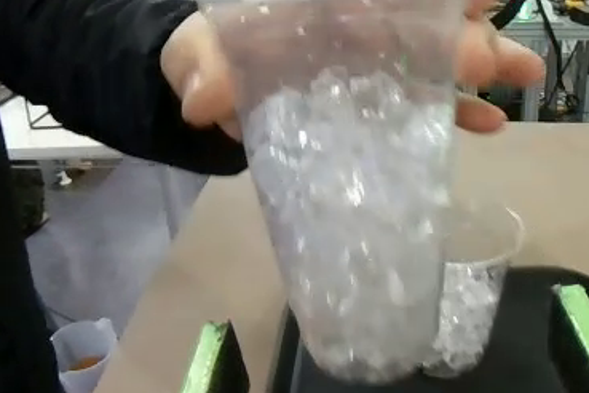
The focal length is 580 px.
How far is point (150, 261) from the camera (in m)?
2.024
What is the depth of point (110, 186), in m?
2.583
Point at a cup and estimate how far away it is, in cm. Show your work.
Location: (482, 242)
Edge pixels: (463, 372), (487, 203)
Size in the image = √((487 - 463)² + (372 - 203)²) = 171 px
Physical size ≈ 11.8 cm
Distance = focal length × physical size / size in the image = 580 × 11.8 / 171 = 40.0 cm
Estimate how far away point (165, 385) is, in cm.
36.3
